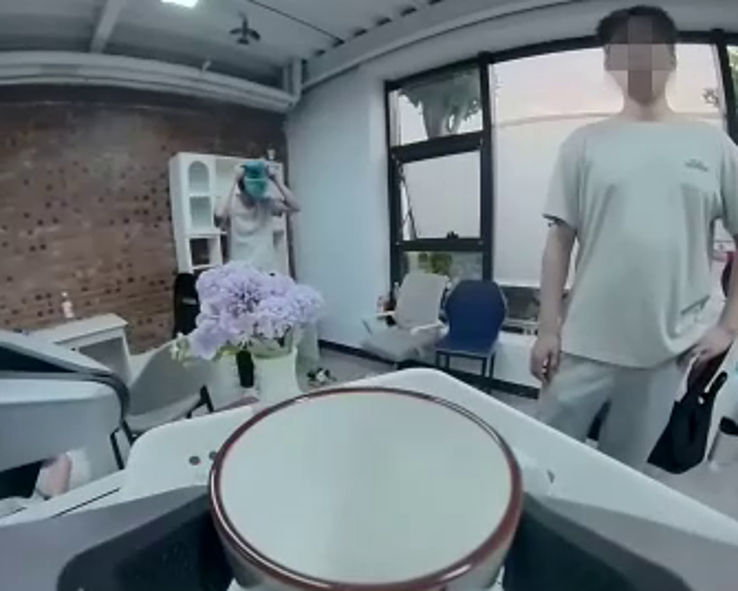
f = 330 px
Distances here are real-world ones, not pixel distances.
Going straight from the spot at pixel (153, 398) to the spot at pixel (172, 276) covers 1.8 m.
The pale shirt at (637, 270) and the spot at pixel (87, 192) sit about 3.1 m from each other.
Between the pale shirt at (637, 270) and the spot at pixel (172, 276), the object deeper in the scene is the spot at pixel (172, 276).
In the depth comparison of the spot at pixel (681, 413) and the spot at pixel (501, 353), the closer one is the spot at pixel (681, 413).
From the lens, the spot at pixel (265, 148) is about 3.2 m away.
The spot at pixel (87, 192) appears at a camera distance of 2.0 m.
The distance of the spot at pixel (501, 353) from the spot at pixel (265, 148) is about 2.9 m.
